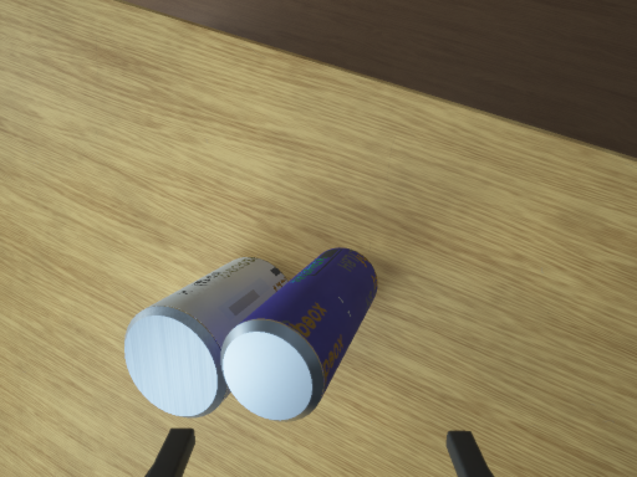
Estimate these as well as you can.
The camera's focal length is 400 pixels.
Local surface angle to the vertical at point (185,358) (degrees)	90 deg
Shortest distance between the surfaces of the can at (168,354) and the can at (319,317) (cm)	1.7 cm
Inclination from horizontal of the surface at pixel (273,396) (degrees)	0 deg
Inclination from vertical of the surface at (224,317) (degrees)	0 deg
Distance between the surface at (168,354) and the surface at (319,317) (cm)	10.0 cm
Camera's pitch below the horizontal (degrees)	66 deg
